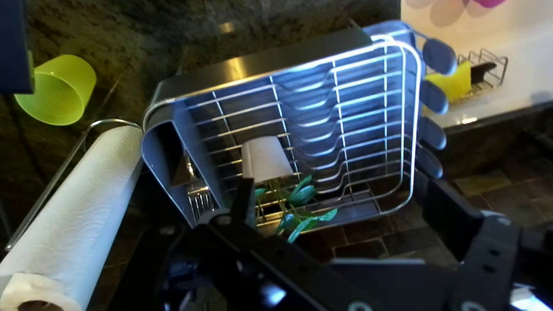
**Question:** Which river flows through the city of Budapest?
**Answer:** The Danube flows through Budapest.

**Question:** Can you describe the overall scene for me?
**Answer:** A dish rack with white wires sits on a dark, mottled counter, holding a fork, a small white pot or cup and some green leaves. A roll of paper towels and a yellow-green cup are on the left, and part of a sink with a yellow item in a wire holder is at the upper right. Black gripper parts show along the bottom.

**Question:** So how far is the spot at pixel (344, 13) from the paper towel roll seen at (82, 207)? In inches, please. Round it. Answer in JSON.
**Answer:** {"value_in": 17}

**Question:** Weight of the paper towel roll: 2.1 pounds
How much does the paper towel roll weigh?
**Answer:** 2.1 pounds

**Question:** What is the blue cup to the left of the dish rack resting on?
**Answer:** The cup is yellow-green, not blue; it's on the dark counter

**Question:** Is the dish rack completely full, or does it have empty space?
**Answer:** It has empty space

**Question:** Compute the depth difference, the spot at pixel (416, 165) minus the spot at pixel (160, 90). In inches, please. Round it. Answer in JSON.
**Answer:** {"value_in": 6}

